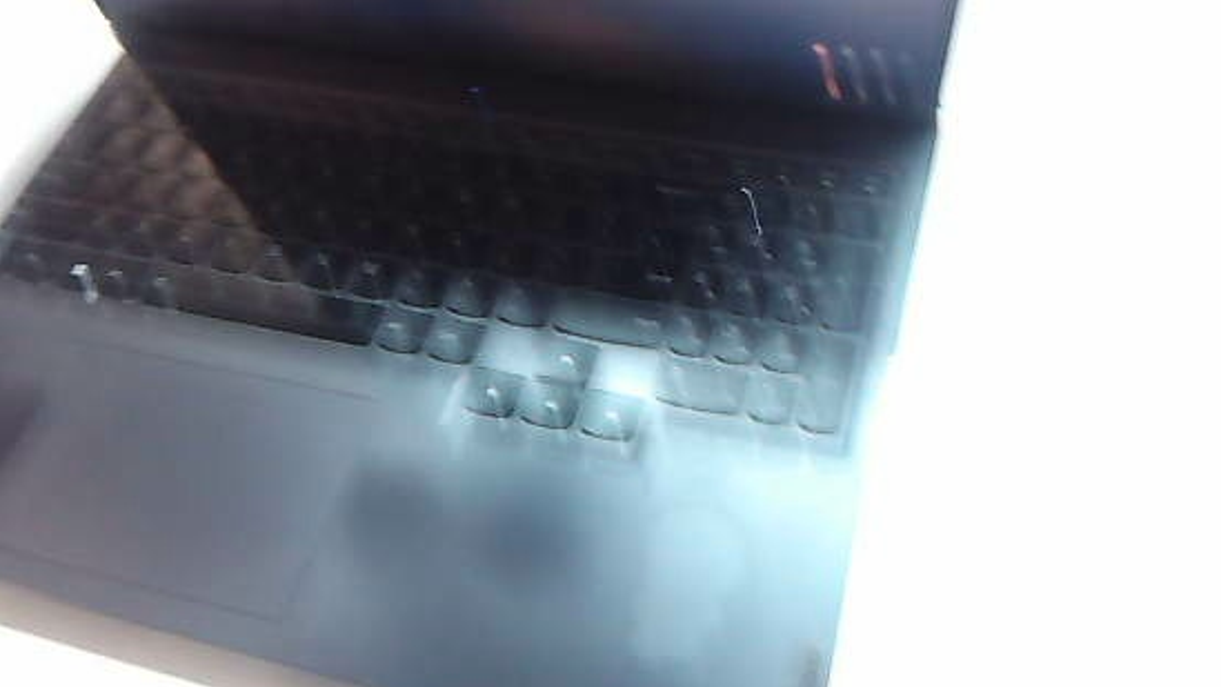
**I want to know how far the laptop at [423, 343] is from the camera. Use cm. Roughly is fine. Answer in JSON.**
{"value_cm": 35}

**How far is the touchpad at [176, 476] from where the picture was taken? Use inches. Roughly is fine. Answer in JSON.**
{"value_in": 13}

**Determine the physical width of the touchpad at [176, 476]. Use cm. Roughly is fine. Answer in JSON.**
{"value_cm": 8}

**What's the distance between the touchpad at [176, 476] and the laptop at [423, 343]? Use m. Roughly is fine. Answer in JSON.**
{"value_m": 0.09}

